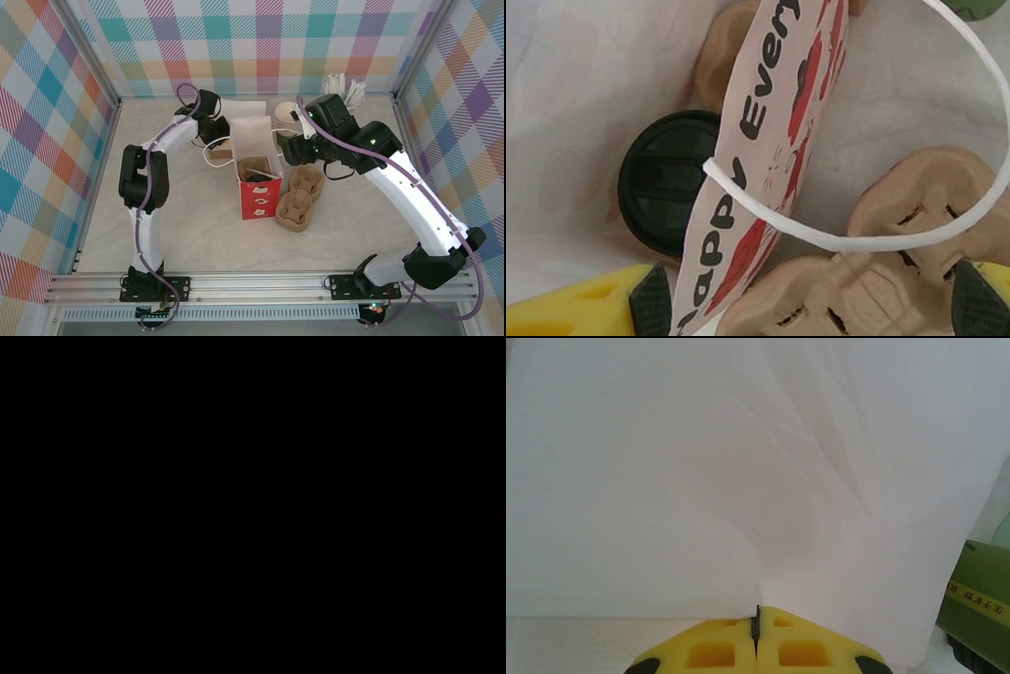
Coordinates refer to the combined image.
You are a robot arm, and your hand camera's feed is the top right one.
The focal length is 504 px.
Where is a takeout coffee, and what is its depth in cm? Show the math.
Pixel: (665, 181)
Edges: (641, 242), (682, 112)
Span in the image = √((682 − 641)² + (242 − 112)²) = 136 px
True span ≈ 8.2 cm
Depth = focal length × true span ÷ span in the image = 504 × 8.2 ÷ 136 = 30.4 cm
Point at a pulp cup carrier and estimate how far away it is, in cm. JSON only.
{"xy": [891, 284], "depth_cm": 30.6}
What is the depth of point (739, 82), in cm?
17.1
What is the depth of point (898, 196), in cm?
32.1
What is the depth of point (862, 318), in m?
0.30
